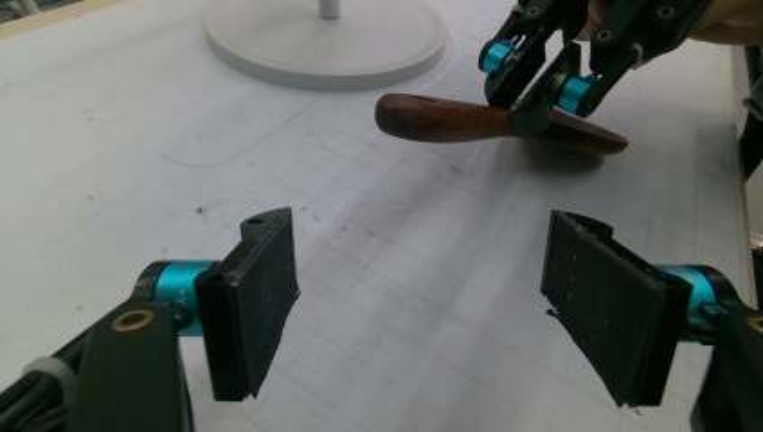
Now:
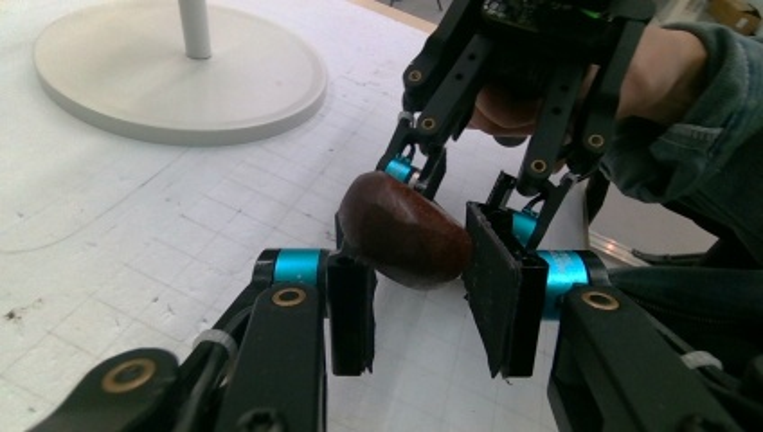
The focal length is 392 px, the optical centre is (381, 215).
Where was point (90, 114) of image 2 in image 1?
[246, 64]
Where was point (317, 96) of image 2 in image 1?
[437, 48]
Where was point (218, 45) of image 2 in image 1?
[346, 7]
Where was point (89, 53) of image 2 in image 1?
[243, 17]
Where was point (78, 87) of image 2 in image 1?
[236, 43]
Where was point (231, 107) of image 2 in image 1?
[360, 57]
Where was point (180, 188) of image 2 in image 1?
[319, 124]
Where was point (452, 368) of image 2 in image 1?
hidden
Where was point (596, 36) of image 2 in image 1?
out of view
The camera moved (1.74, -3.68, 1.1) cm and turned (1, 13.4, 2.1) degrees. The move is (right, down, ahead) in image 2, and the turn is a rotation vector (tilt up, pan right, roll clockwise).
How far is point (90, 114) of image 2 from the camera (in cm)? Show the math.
Match in image 1: (246, 64)
Lens distortion: small
With the camera's turn undone = (246, 64) rotated by (-1, -13.4, -2.1) degrees = (127, 62)
Parallax in y = 62 - 114 = -52 px
Pixels from centre = 62 - 215 = -153 px
Depth = (focal length * move down - pixels from centre * move ahead) / parallax = (392 * (-3.68) - (-153) * 1.1) / (-52) = (-1442.56 - (-168.3)) / (-52) = -1274.26 / (-52) = 24.5 cm
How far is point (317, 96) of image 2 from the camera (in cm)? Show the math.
Match in image 1: (437, 48)
Lens distortion: small
With the camera's turn undone = (437, 48) rotated by (-1, -13.4, -2.1) degrees = (339, 56)
Parallax in y = 56 - 96 = -40 px
Pixels from centre = 56 - 215 = -159 px
Depth = (focal length * move down - pixels from centre * move ahead) / parallax = (392 * (-3.68) - (-159) * 1.1) / (-40) = (-1442.56 - (-174.9)) / (-40) = -1267.66 / (-40) = 31.7 cm
